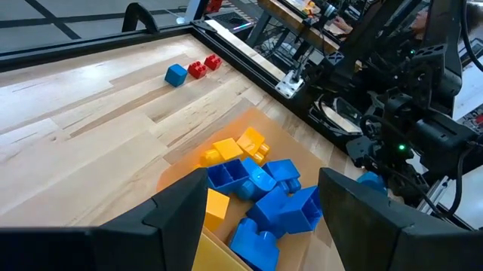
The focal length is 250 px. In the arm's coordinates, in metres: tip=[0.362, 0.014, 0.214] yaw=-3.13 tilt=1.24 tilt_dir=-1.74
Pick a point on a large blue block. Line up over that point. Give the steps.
Large blue block: pixel (300, 211)
Spot straight below the gripper: below the image
Gap right in the image ~ 0.136 m
Gap up in the image ~ 0.094 m
Image right, in the arm's axes = (cos(yaw), sin(yaw)) = (cos(-3.13), sin(-3.13)) = (-1.000, -0.012)
Image up, in the arm's axes = (-sin(yaw), cos(yaw)) = (0.012, -1.000)
Move = gap right * image right + gap up * image up = 0.136 * (-1.000, -0.012) + 0.094 * (0.012, -1.000) = (-0.135, -0.096) m
Goal = tip + move = (0.362, 0.014) + (-0.135, -0.096) = (0.227, -0.082) m
Distance to move = sqrt((-0.135)**2 + (-0.096)**2) = 0.166 m
Lined up to begin with (within 0.02 m)? 0.166 >= 0.02, so no
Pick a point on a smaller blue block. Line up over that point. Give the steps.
Smaller blue block: pixel (229, 175)
Spot straight below the gripper: below the image
Gap right in the image ~ 0.051 m
Gap up in the image ~ 0.139 m
Image right, in the arm's axes = (cos(yaw), sin(yaw)) = (cos(-3.13), sin(-3.13)) = (-1.000, -0.012)
Image up, in the arm's axes = (-sin(yaw), cos(yaw)) = (0.012, -1.000)
Move = gap right * image right + gap up * image up = 0.051 * (-1.000, -0.012) + 0.139 * (0.012, -1.000) = (-0.049, -0.140) m
Goal = tip + move = (0.362, 0.014) + (-0.049, -0.140) = (0.313, -0.126) m
Distance to move = sqrt((-0.049)**2 + (-0.140)**2) = 0.148 m
Lined up to begin with (within 0.02 m)? 0.148 >= 0.02, so no
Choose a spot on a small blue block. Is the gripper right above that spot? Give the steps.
Small blue block: pixel (176, 74)
Spot straight below the gripper: below the image
Gap right in the image ~ -0.062 m
Gap up in the image ~ 0.368 m
Image right, in the arm's axes = (cos(yaw), sin(yaw)) = (cos(-3.13), sin(-3.13)) = (-1.000, -0.012)
Image up, in the arm's axes = (-sin(yaw), cos(yaw)) = (0.012, -1.000)
Move = gap right * image right + gap up * image up = -0.062 * (-1.000, -0.012) + 0.368 * (0.012, -1.000) = (0.066, -0.367) m
Goal = tip + move = (0.362, 0.014) + (0.066, -0.367) = (0.428, -0.353) m
Distance to move = sqrt(0.066**2 + (-0.367)**2) = 0.373 m
Lined up (within 0.02 m)? 0.373 >= 0.02, so no
